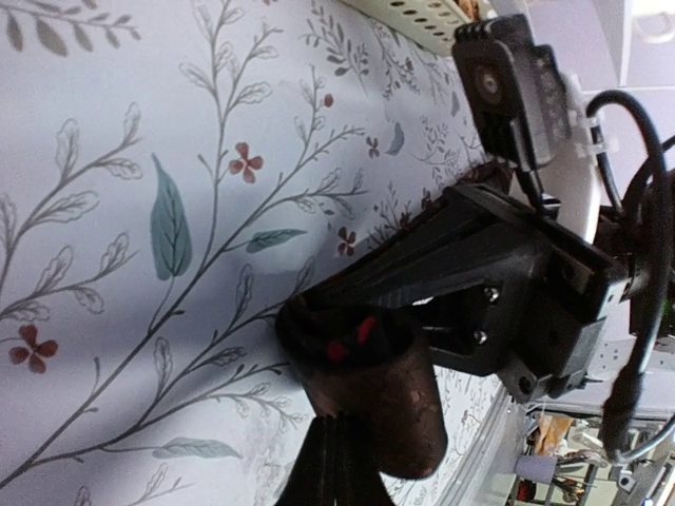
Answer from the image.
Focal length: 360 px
1. Which is closer to where the photo was taken from, point (126, 310) or point (304, 433)?
point (126, 310)
2. What distance separates point (611, 264) from point (194, 492)?
16.4 centimeters
3. Between point (402, 167) and point (194, 492), which is at greater depth?
point (402, 167)
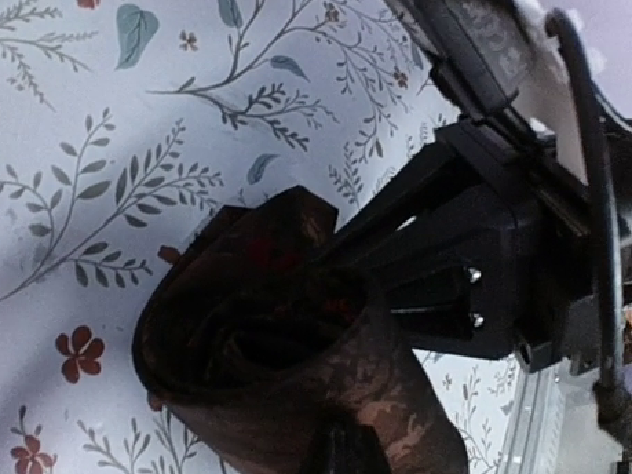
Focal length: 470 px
4. Which is closer to where the photo was taken from, point (127, 274) or point (194, 112)?
point (127, 274)
5. What distance separates point (127, 274) from point (222, 160)?
6.4 centimeters
6. Between point (30, 390) and point (161, 69), which is at greater depth?
point (161, 69)
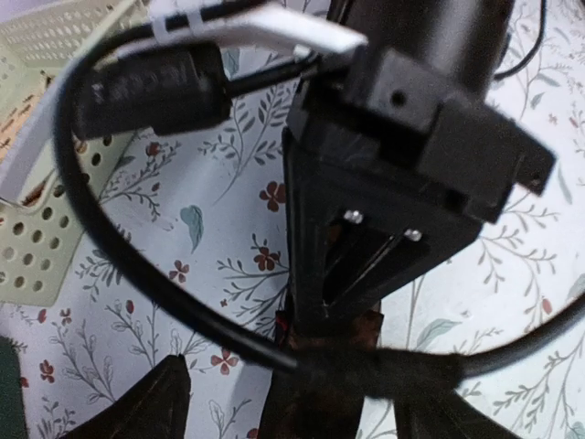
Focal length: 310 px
7. Which is closer to where the photo was taken from, point (398, 181) or point (245, 72)?
point (398, 181)
8. What distance separates point (261, 217) from point (536, 356)?
17.8 centimeters
9. Between point (206, 359) and point (96, 82), which is at greater depth?
point (206, 359)
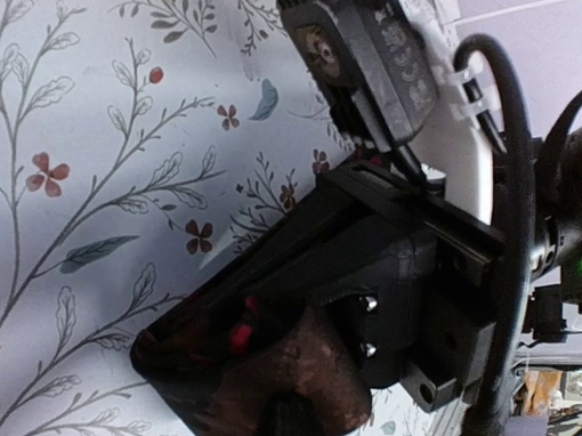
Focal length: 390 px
10. Which is closer to where the photo was taken from, point (423, 349) or point (234, 410)?
point (234, 410)
11. What distance separates point (27, 166) from point (423, 349)?
14.3 centimeters
12. Between point (27, 166) and point (216, 191), which is at greater depth?
point (216, 191)
